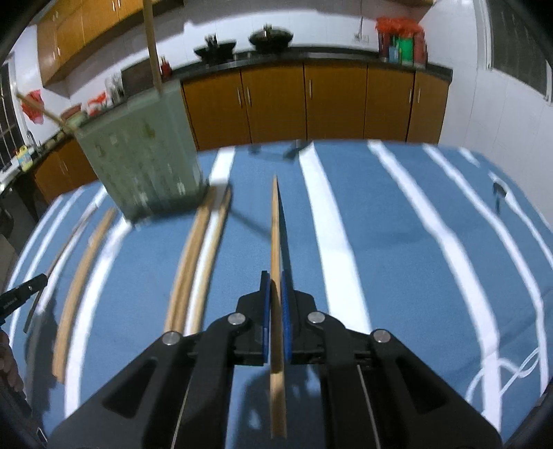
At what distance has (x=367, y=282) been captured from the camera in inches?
6.38

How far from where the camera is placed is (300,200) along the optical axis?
0.802 ft

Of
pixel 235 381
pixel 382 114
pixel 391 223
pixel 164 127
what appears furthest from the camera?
pixel 382 114

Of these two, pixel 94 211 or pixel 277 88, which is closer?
pixel 94 211

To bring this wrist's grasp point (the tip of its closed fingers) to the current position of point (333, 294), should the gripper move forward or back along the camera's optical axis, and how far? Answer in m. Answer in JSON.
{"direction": "forward", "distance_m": 0.030}

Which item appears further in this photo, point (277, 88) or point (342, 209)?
point (277, 88)

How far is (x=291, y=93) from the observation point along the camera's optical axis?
1.15 meters

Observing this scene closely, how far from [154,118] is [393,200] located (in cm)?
27.9

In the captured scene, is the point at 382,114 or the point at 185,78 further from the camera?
the point at 382,114

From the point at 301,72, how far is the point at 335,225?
49.34 inches

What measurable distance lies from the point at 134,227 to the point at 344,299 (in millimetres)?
264

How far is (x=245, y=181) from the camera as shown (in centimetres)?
28.2

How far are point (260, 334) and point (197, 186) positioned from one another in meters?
0.20

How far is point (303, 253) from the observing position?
0.19m

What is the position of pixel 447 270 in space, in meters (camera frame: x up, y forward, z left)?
(-0.044, 0.153, -0.169)

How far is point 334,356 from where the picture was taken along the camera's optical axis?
2.18 inches

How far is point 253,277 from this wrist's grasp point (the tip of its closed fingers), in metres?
0.05

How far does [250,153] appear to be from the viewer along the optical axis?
336 millimetres

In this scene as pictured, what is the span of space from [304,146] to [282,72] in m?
1.06

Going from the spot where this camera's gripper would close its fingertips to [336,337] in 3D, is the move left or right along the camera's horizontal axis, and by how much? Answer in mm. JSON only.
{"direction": "right", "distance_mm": 20}

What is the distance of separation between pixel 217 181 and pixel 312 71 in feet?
3.92

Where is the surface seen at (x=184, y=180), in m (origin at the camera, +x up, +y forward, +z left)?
(0.051, 0.221, 0.103)

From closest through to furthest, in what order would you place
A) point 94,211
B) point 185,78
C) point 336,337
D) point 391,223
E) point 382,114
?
point 336,337 < point 391,223 < point 94,211 < point 185,78 < point 382,114

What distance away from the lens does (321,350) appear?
0.06m

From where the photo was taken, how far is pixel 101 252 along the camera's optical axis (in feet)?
0.69

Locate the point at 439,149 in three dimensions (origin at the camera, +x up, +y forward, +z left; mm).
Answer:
(164, 333, -351)

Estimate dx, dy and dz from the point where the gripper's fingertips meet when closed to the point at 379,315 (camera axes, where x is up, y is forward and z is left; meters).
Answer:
(-0.034, 0.011, -0.080)
